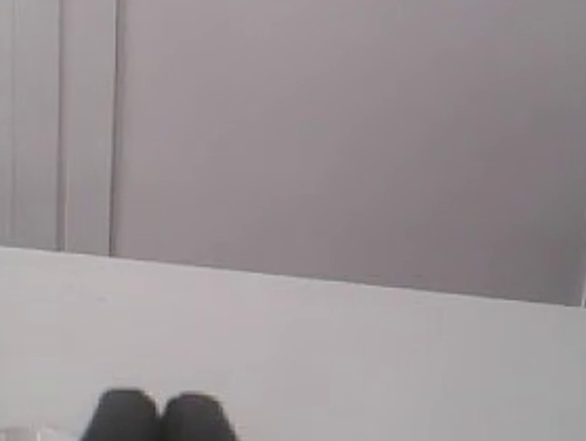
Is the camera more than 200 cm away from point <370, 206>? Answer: No.
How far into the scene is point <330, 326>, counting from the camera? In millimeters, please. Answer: 710 mm.
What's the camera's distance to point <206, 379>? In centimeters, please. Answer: 62.5 cm.
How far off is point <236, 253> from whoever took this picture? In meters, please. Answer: 1.242 m.
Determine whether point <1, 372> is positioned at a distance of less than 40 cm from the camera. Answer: No.
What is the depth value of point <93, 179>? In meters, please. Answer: 1.218 m.
